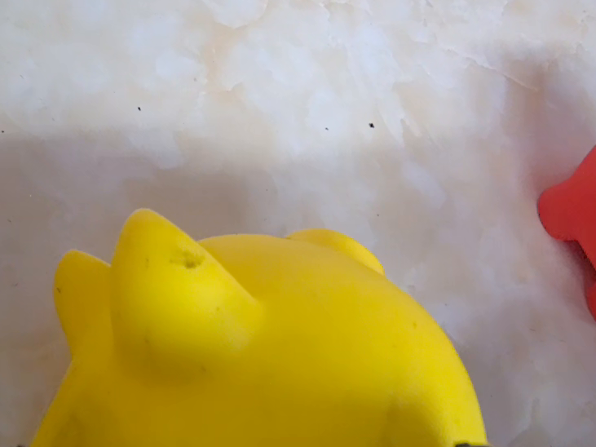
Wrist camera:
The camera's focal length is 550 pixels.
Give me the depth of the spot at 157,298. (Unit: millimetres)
87 millimetres
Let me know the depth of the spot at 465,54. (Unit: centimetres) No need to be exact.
31 centimetres
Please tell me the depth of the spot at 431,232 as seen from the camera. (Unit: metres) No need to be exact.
0.26 metres
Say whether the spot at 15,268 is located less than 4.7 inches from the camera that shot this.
no
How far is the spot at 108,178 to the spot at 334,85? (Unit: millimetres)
116 millimetres
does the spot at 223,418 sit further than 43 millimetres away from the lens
yes
